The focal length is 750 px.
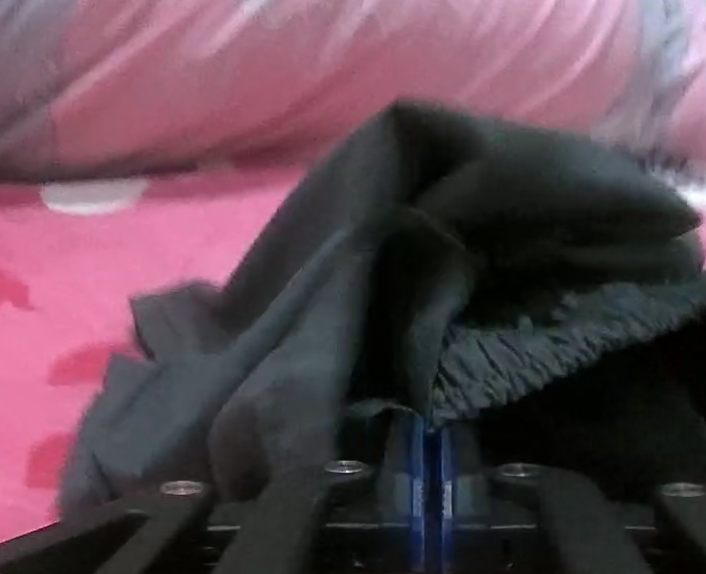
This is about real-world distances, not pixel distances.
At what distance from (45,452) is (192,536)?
0.243 meters

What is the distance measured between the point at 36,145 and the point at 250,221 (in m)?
0.199

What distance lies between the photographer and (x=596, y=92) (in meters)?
0.716

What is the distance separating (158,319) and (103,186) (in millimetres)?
292

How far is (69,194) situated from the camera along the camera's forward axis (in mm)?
597

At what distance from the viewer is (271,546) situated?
83 mm

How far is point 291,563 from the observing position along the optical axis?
3.10 inches

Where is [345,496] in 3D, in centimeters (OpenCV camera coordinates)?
(-0.1, 3.0, 10.3)

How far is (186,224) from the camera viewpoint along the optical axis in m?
0.564

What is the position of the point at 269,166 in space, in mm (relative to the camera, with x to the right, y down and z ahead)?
(-77, -109, 675)

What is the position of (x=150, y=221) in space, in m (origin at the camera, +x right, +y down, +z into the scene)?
(-0.157, -0.050, 0.566)

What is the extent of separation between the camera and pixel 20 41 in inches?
20.36

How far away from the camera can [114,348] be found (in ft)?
1.275

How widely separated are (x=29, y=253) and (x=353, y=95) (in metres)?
0.304

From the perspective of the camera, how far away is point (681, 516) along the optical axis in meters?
0.084

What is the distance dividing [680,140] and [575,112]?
0.615 ft

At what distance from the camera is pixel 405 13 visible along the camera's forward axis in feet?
1.974
